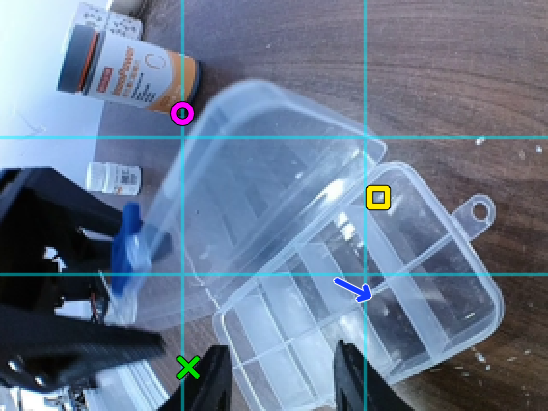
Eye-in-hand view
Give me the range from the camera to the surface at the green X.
20.6 centimetres
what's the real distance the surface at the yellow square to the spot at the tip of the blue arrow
3.9 centimetres
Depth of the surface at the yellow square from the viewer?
10.7 centimetres
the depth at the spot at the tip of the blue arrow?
10.6 centimetres
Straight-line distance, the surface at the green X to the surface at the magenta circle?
21.2 centimetres
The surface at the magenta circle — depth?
22.8 centimetres
